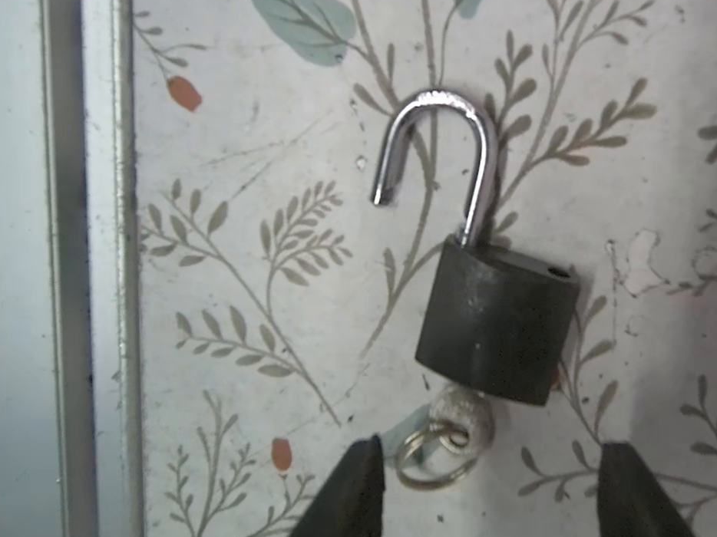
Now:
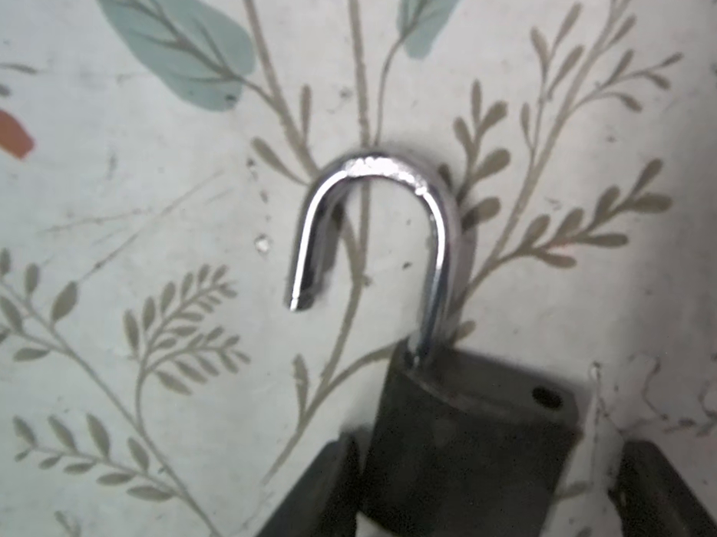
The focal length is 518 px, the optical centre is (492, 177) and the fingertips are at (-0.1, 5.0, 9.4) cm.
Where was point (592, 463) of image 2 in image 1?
[613, 324]
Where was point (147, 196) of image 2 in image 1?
[279, 132]
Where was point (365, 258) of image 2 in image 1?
[435, 168]
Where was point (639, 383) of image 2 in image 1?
[644, 254]
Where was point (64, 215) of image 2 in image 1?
[220, 151]
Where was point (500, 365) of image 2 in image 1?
[536, 247]
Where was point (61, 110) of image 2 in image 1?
[222, 74]
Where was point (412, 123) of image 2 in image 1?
[465, 64]
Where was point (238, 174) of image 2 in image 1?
[343, 111]
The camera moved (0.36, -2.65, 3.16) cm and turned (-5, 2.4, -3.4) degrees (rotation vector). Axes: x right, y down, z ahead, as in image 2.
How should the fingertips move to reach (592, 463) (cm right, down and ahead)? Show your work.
Same point in image 1: (613, 324)
Lens distortion: small
With the camera's turn undone = (613, 324) rotated by (5, -2.4, 3.4) degrees = (581, 281)
Disparity in y = 281 - 463 = -182 px
Pixels from centre = 281 - 177 = 104 px
Depth = (focal length · move down - pixels from centre · move ahead) / disparity = (518 · (-2.65) - 104 · 3.16) / (-182) = (-1372.7 - 328.64) / (-182) = -1701.34 / (-182) = 9.3 cm
Right of the camera ≈ 1.8 cm
Down from the camera ≈ 4.8 cm
From the fingertips = (right, down, depth) - fingertips = (1.8, 4.8, 9.3) - (-0.1, 5.0, 9.4) = (1.9, -0.2, -0.1) cm
Between the fingers? yes
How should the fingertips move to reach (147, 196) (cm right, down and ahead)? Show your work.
Same point in image 1: (279, 132)
Lens distortion: small
With the camera's turn undone = (279, 132) rotated by (5, -2.4, 3.4) degrees = (255, 71)
Disparity in y = 71 - 196 = -125 px
Pixels from centre = 71 - 177 = -106 px
Depth = (focal length · move down - pixels from centre · move ahead) / disparity = (518 · (-2.65) - (-106) · 3.16) / (-125) = (-1372.7 - (-334.96)) / (-125) = -1037.74 / (-125) = 8.3 cm
Right of the camera = (x - centre x) · depth / focal length = (147 - 492) · 8.3 / 518 = -5.5 cm
Down from the camera = (y - centre y) · depth / focal length = (196 - 177) · 8.3 / 518 = 0.3 cm
From the fingertips = (right, down, depth) - fingertips = (-5.5, 0.3, 8.3) - (-0.1, 5.0, 9.4) = (-5.4, -4.7, -1.1) cm
Between the fingers? no
